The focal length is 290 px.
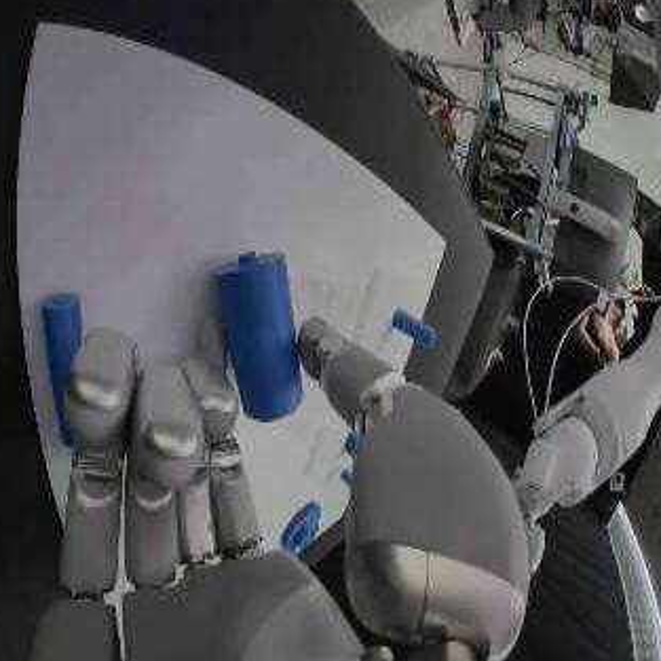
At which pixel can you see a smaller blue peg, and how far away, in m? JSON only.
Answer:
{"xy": [62, 338], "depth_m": 0.065}

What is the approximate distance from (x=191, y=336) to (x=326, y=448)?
0.642 ft

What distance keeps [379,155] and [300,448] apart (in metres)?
0.20

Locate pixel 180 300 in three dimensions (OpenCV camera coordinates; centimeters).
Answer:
(-6.7, -1.3, 11.6)

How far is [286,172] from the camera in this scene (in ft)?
0.46

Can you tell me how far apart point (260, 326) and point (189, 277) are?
0.04m

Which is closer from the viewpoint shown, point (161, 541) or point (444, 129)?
point (161, 541)

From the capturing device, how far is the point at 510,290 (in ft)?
4.34

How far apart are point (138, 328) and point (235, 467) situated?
2.55 inches

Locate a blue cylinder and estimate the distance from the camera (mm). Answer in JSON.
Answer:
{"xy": [262, 330], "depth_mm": 121}

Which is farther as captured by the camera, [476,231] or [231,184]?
[476,231]

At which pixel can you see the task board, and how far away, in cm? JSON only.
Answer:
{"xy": [146, 182], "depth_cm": 9.0}

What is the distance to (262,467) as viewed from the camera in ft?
0.69

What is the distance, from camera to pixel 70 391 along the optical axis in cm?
4.9

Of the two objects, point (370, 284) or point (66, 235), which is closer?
point (66, 235)

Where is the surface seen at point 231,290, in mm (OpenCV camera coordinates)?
(-42, -15, 116)

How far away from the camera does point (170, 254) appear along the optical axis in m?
0.11

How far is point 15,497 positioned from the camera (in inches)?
2.63

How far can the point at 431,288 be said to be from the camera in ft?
1.20

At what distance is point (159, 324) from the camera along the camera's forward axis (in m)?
0.11
